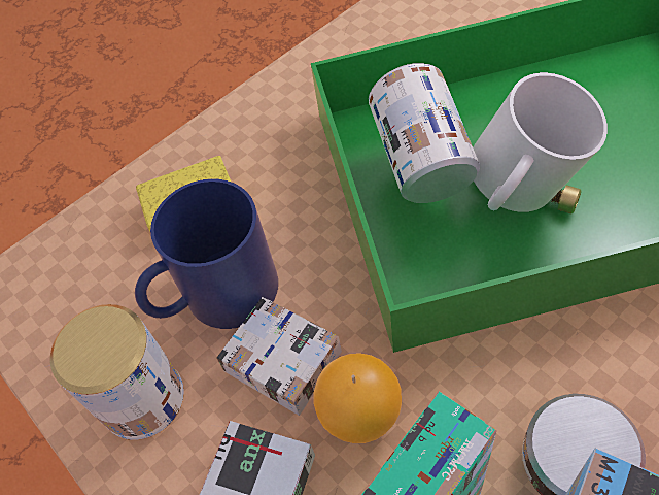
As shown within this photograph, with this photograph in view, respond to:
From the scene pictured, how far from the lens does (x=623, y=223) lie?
0.67m

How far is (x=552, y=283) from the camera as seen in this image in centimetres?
58.4

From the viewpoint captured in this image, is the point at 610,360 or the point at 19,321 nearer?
the point at 610,360

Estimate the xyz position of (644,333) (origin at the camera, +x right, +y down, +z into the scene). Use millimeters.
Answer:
(269, 73, 607)

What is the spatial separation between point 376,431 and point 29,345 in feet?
1.13

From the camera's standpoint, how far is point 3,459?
4.841ft

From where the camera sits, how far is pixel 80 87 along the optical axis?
208.8cm

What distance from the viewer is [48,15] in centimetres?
229.5

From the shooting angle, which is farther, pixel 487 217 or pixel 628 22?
pixel 628 22

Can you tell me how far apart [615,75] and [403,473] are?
1.832ft

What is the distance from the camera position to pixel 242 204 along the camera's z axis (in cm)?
62.4

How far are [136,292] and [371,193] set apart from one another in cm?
25.6

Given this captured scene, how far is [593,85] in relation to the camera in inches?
30.18

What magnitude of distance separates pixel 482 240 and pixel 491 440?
0.970 feet

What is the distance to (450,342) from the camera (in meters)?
0.62

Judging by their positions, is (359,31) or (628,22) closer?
(628,22)

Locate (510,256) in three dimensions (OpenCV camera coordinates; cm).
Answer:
(16.8, 0.8, 66.0)
